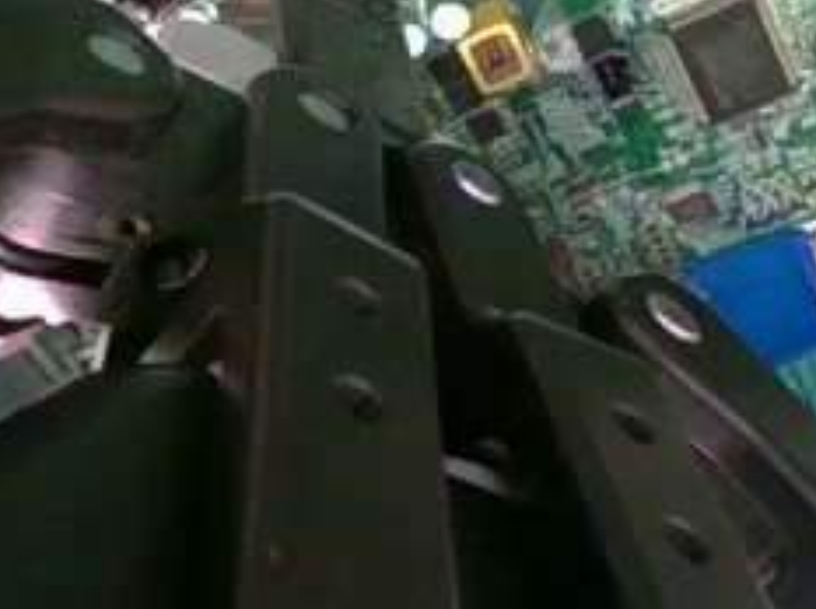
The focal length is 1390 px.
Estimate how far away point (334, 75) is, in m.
0.139
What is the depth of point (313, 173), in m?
0.112
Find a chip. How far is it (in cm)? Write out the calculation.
Position in the image: (730, 57)
Edges: (683, 79), (777, 39)
Span in the image = sqrt((777 - 683)^2 + (79 - 39)^2) = 102 px
True span ≈ 1.6 cm
Distance = focal length * true span / span in the image = 1390 * 1.6 / 102 = 21.8 cm
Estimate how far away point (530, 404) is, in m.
0.096
